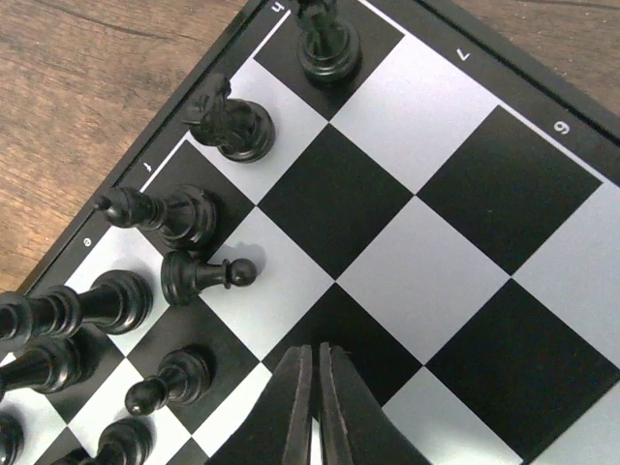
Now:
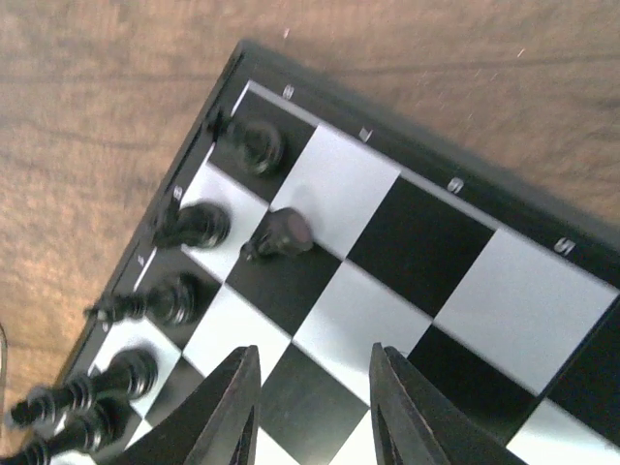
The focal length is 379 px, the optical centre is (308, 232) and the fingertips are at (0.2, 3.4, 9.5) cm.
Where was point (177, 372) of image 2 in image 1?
[176, 309]
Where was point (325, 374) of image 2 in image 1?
[372, 320]
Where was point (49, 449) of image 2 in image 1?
[5, 377]
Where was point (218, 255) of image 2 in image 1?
[253, 172]
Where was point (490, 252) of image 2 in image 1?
[591, 207]
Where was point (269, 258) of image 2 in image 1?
[319, 183]
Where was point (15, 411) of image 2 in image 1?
out of view
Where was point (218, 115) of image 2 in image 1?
out of view
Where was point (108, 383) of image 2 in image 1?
[98, 306]
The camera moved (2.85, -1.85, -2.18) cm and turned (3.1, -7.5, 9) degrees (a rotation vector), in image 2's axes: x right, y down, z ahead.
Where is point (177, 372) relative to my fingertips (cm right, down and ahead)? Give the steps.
In image 1: (176, 309)
Lens distortion: small
With the camera's turn undone = (176, 309) rotated by (-3.1, 7.5, -9) degrees = (243, 343)
Shift in x = 243 − 177 = 66 px
Pixels from centre = 243 − 308 = -65 px
Depth = (focal length × move right − pixels from centre × move ahead) / shift = (379 × 2.85 − (-65) × (-2.18)) / 66 = (1080.15 − 141.7) / 66 = 938.45 / 66 = 14.2 cm
Right of the camera = (x − centre x) × depth / focal length = (177 − 308) × 14.2 / 379 = -4.9 cm
Down from the camera = (y − centre y) × depth / focal length = (372 − 232) × 14.2 / 379 = 5.2 cm
Offset = (right, down, depth) − fingertips = (-4.9, 5.2, 14.2) − (0.2, 3.4, 9.5) = (-5.1, 1.8, 4.7) cm
Would closing now pinch that exact spot? no
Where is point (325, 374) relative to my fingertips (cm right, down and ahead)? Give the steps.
In image 1: (372, 320)
Lens distortion: small
With the camera's turn undone = (372, 320) rotated by (-3.1, 7.5, -9) degrees = (441, 330)
Shift in x = 441 − 325 = 116 px
Pixels from centre = 441 − 308 = 133 px
Depth = (focal length × move right − pixels from centre × move ahead) / shift = (379 × 2.85 − 133 × (-2.18)) / 116 = (1080.15 − (-289.94)) / 116 = 1370.09 / 116 = 11.8 cm
Right of the camera = (x − centre x) × depth / focal length = (325 − 308) × 11.8 / 379 = 0.5 cm
Down from the camera = (y − centre y) × depth / focal length = (374 − 232) × 11.8 / 379 = 4.4 cm
Offset = (right, down, depth) − fingertips = (0.5, 4.4, 11.8) − (0.2, 3.4, 9.5) = (0.3, 1.0, 2.3) cm
Would closing now pinch that exact spot? no
